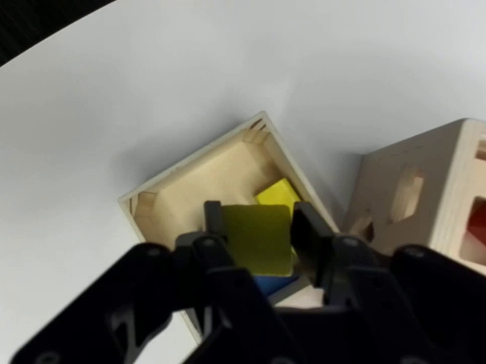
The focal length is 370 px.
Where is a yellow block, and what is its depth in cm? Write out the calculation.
Position in the image: (258, 242)
Endpoints: (256, 204), (260, 275)
Size in the image = sqrt((260 - 256)^2 + (275 - 204)^2) = 71 px
Actual size: about 3.2 cm
Depth = focal length * actual size / size in the image = 370 * 3.2 / 71 = 16.7 cm
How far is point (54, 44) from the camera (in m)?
0.367
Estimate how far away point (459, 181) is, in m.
0.190
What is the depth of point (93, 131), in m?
0.360
